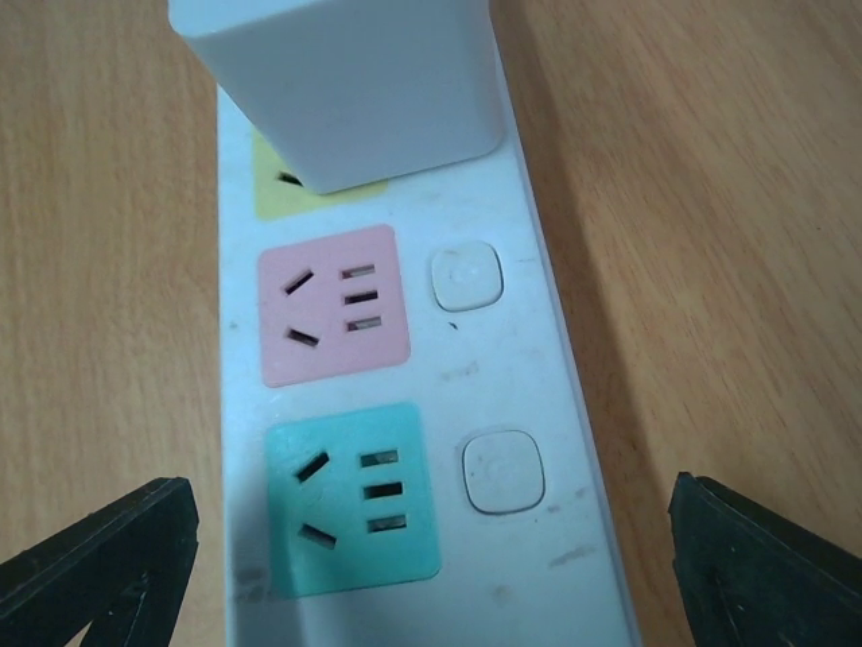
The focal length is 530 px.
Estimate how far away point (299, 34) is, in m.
0.09
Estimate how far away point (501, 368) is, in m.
0.11
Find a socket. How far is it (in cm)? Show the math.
Position in the image: (352, 504)
Edge pixels: (334, 415), (359, 588)
Apparent size = √((359 - 334)² + (588 - 415)²) = 175 px
True size ≈ 3.3 cm
Depth = focal length × true size / apparent size = 530 × 3.3 / 175 = 10.0 cm
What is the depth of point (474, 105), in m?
0.11
